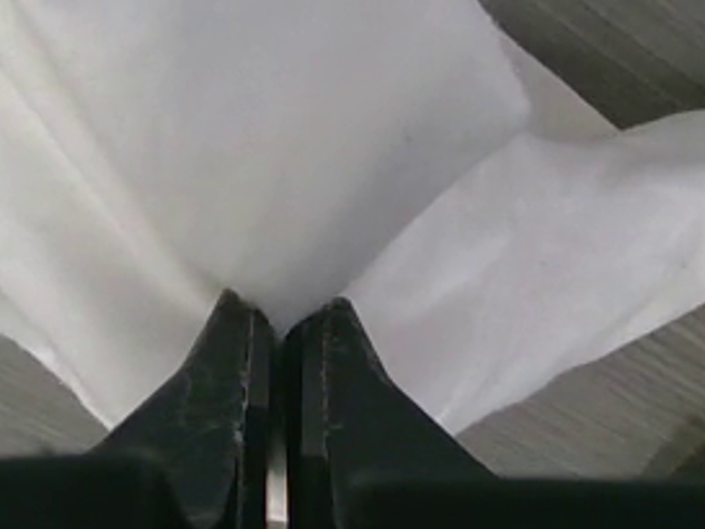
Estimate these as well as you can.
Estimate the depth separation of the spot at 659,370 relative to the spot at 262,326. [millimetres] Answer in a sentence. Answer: The additional distance from the camera to the spot at 659,370, beyond the spot at 262,326, is 161 mm.
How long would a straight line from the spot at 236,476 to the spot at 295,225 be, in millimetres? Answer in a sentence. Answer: Taking depth into account, the spot at 236,476 and the spot at 295,225 are 67 mm apart.
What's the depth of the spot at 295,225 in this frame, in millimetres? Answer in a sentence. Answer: In camera coordinates, the spot at 295,225 has a depth of 144 mm.
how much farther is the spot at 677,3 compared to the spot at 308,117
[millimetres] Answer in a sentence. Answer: In this image, the spot at 677,3 is behind the spot at 308,117 by roughly 90 mm.
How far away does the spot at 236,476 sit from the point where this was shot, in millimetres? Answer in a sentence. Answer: The depth of the spot at 236,476 is 81 mm.
